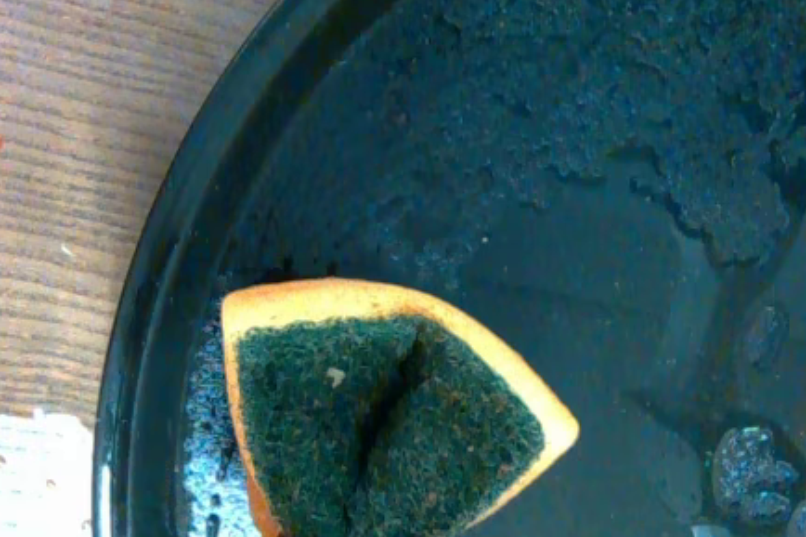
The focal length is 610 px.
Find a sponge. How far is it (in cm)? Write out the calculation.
Location: (403, 422)
Endpoints: (294, 283), (454, 535)
Apparent span = sqrt((454 - 294)^2 + (535 - 283)^2) = 299 px
Actual span ≈ 4.6 cm
Depth = focal length * actual span / apparent span = 610 * 4.6 / 299 = 9.4 cm
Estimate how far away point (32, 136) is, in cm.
13.8
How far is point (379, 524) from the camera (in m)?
0.083
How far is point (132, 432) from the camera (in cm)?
13.4
